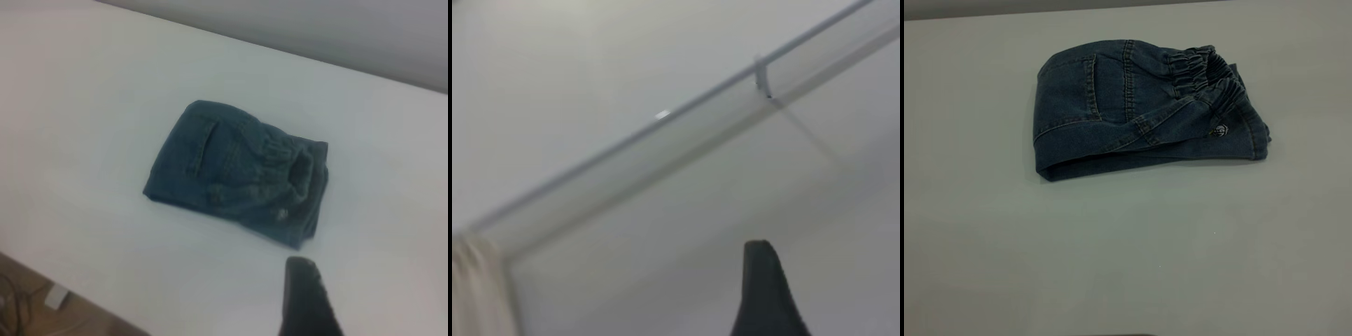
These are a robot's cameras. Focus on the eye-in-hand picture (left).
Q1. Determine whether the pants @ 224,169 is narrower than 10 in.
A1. Yes

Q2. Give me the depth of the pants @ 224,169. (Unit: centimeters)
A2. The pants @ 224,169 sits about 66.6 cm away.

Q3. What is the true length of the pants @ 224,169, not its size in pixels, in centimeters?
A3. It's 26.8 cm long.

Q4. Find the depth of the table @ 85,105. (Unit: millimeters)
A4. Close to 825 mm.

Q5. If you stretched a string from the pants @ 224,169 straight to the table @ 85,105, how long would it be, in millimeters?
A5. approx 334 mm

